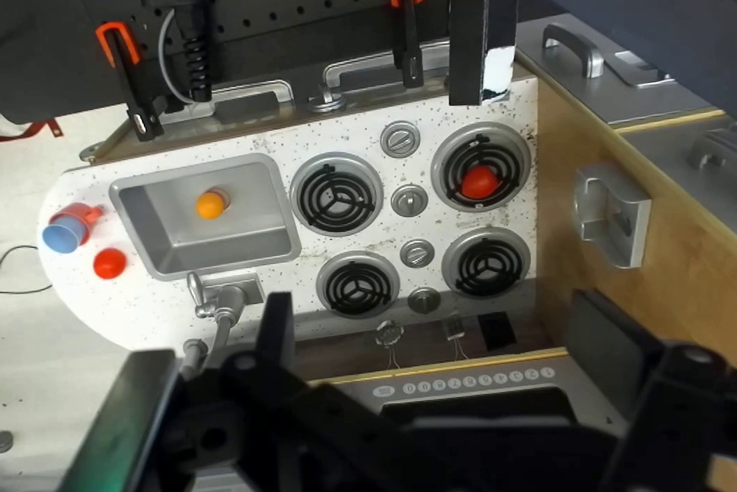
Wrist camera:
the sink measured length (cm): 25.1
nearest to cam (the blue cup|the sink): blue cup
